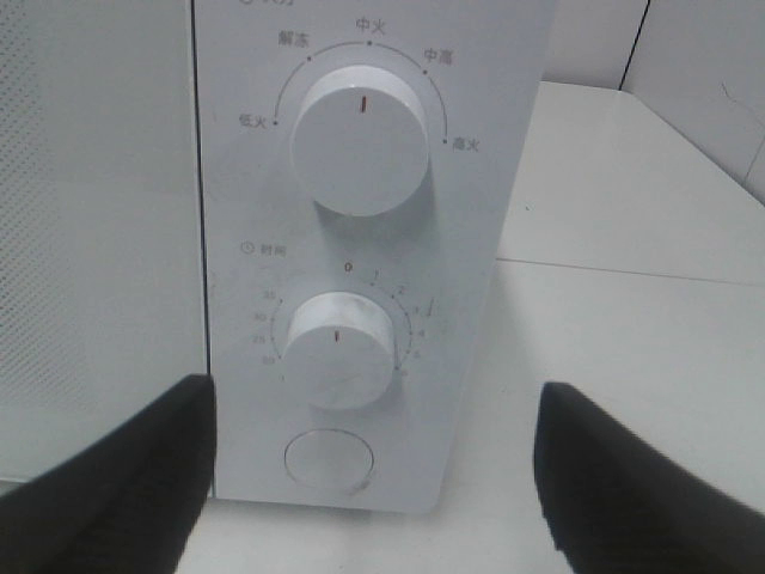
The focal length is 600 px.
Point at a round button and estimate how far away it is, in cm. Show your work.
Position in the image: (329, 457)
Endpoints: (287, 447), (369, 472)
Size in the image = √((369 - 287)² + (472 - 447)²) = 86 px
Real size ≈ 3.6 cm
Distance from the camera = focal length × real size / size in the image = 600 × 3.6 / 86 = 25.1 cm
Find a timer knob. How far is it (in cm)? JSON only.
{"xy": [341, 347], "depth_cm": 19.1}
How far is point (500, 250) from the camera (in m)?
0.49
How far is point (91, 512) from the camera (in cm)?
7.4
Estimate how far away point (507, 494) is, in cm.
28.8
